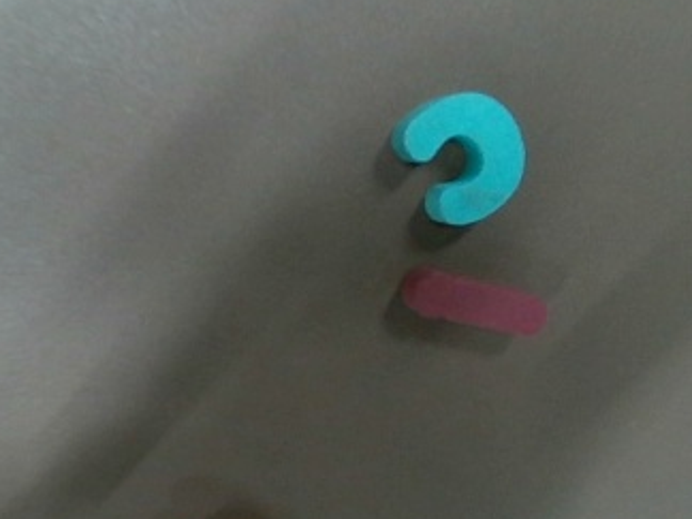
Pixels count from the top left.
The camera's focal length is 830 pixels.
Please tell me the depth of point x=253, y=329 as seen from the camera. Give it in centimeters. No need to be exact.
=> From the lens, point x=253, y=329 is about 16 centimeters away.
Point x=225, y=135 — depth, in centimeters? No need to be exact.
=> The camera is separated from point x=225, y=135 by 16 centimeters.
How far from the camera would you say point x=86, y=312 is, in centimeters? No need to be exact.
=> Point x=86, y=312 lies at roughly 16 centimeters from the camera.
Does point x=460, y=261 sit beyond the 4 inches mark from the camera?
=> yes
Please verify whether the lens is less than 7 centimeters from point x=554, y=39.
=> no
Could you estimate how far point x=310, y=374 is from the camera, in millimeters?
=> The range from the camera to point x=310, y=374 is 169 millimeters.
